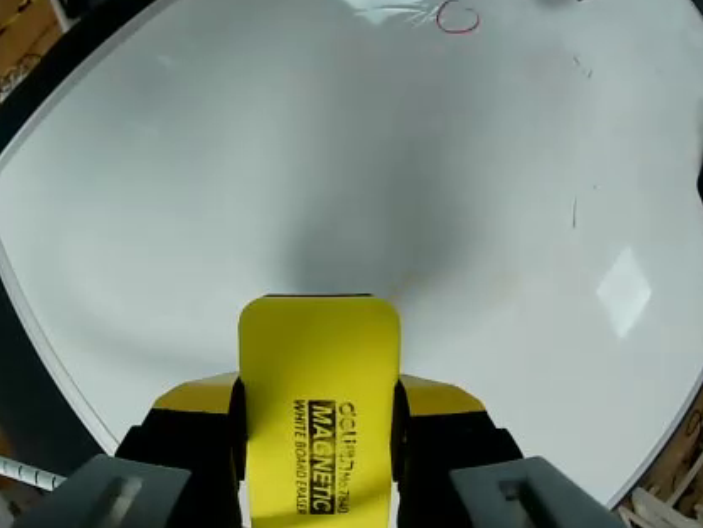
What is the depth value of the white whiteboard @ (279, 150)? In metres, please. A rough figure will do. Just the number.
0.19
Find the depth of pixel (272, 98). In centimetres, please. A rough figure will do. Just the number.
19
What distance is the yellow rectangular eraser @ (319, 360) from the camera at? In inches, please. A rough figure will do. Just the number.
4
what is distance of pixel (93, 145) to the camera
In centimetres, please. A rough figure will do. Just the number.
18
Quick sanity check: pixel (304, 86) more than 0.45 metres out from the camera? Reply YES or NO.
NO.
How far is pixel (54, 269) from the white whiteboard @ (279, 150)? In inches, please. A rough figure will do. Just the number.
7
